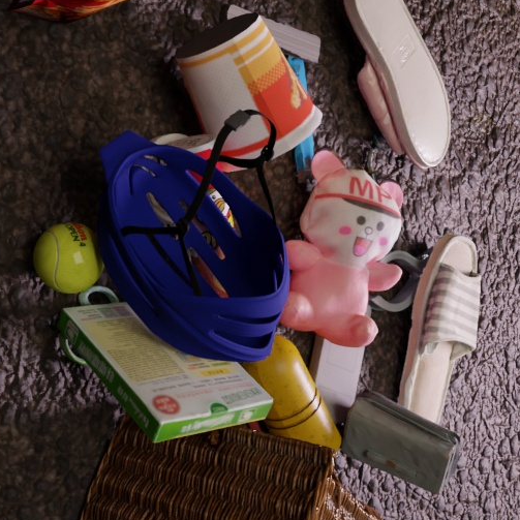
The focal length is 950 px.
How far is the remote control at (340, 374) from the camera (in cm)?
113.0
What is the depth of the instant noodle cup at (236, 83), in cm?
96.6
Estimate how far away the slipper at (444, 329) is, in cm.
121.4
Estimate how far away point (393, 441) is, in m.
1.07
